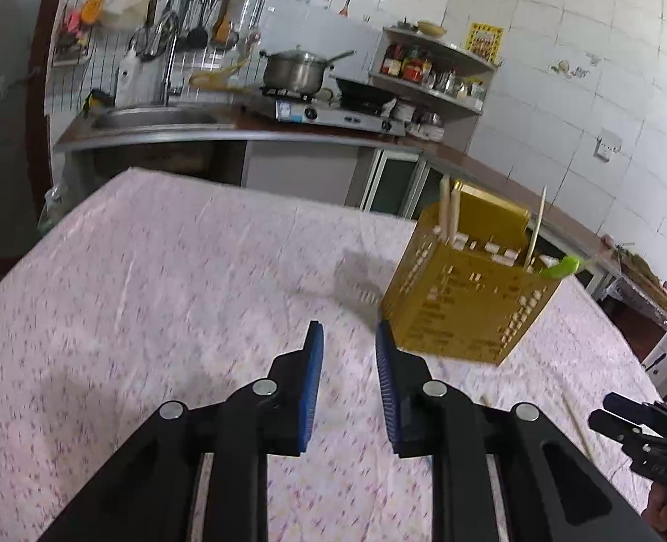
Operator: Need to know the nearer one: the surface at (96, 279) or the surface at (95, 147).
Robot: the surface at (96, 279)
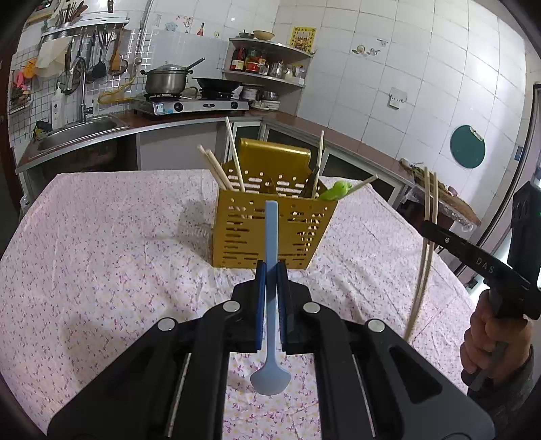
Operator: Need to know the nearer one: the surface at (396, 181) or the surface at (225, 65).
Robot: the surface at (396, 181)
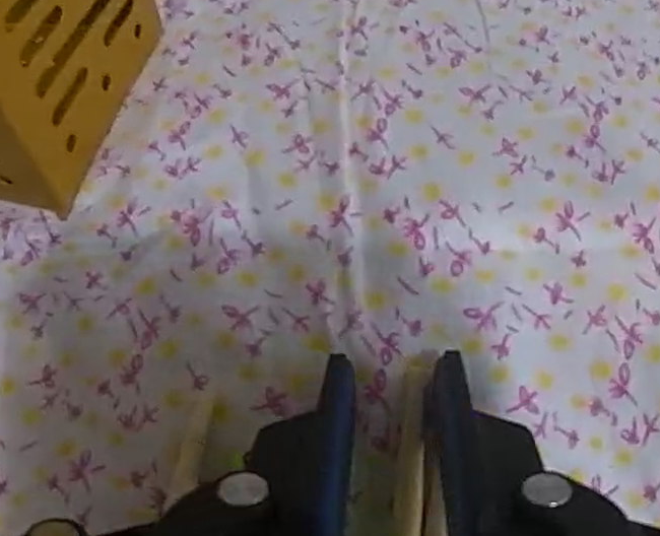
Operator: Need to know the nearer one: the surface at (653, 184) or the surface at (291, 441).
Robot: the surface at (291, 441)
